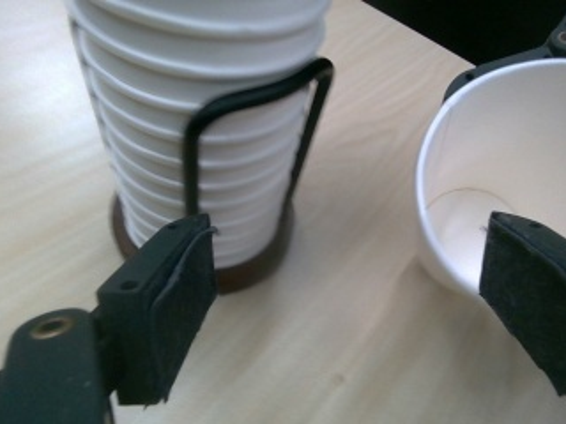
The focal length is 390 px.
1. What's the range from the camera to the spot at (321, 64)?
140 millimetres
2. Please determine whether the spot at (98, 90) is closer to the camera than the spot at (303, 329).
yep
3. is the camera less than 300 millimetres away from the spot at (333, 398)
yep
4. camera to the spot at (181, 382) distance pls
186 millimetres
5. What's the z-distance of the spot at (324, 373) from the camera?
197 millimetres
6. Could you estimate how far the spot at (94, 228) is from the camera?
229 millimetres
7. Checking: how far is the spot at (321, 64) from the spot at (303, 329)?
138 millimetres
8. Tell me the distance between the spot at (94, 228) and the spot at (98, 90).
111 millimetres
